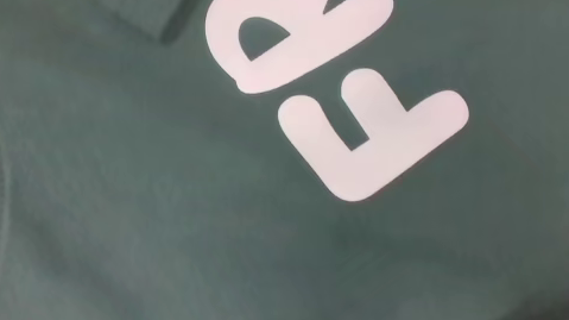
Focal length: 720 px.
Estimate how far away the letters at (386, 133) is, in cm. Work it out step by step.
True size ≈ 3.2 cm
Endpoints: (344, 77), (411, 166)
Size in pixels = √((411 - 344)² + (166 - 77)²) = 111 px
Depth = focal length · true size / size in pixels = 720 · 3.2 / 111 = 20.8 cm
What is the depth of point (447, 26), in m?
0.211
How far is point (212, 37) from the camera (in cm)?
20.9
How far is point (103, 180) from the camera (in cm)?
20.3
